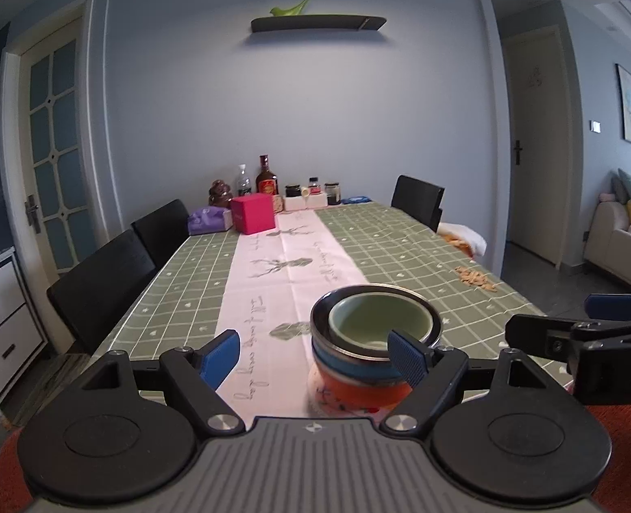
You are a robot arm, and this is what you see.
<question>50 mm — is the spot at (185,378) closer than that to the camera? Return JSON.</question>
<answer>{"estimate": false}</answer>
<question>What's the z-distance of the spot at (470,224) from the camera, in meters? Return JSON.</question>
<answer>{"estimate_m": 1.55}</answer>
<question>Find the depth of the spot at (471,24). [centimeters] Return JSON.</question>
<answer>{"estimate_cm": 115}</answer>
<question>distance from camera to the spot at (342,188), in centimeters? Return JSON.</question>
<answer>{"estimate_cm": 139}</answer>
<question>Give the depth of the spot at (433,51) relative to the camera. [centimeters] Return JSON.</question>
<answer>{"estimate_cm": 120}</answer>
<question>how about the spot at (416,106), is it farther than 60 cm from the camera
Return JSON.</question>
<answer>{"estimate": true}</answer>
